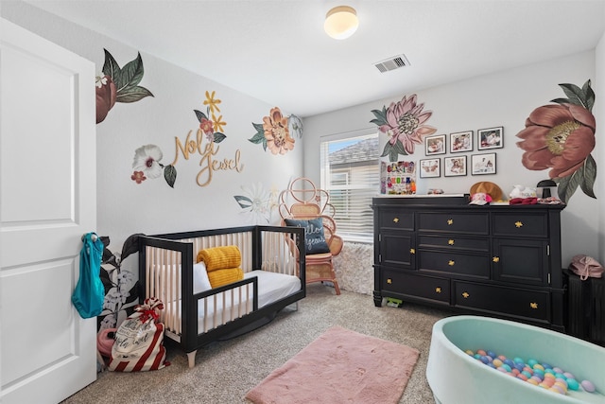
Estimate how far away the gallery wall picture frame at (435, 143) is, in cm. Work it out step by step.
Opposite edges: (424, 145), (446, 145)
Physical size: about 24.9 cm
Size in the image = 446 - 424 = 22 px
Focal length: about 270 px
Distance from the camera = focal length * physical size / size in the image = 270 * 24.9 / 22 = 305.6 cm
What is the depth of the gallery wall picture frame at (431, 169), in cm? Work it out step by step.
Opposite edges: (419, 167), (440, 167)
Physical size: about 25.3 cm
Size in the image = 440 - 419 = 21 px
Distance from the camera = focal length * physical size / size in the image = 270 * 25.3 / 21 = 325.3 cm
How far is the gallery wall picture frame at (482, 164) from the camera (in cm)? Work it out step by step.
Opposite edges: (470, 164), (496, 164)
Physical size: about 27.1 cm
Size in the image = 496 - 470 = 26 px
Distance from the camera = focal length * physical size / size in the image = 270 * 27.1 / 26 = 281.4 cm
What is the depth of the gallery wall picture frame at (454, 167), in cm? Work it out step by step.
Opposite edges: (444, 166), (467, 166)
Physical size: about 25.5 cm
Size in the image = 467 - 444 = 23 px
Distance from the camera = focal length * physical size / size in the image = 270 * 25.5 / 23 = 299.3 cm
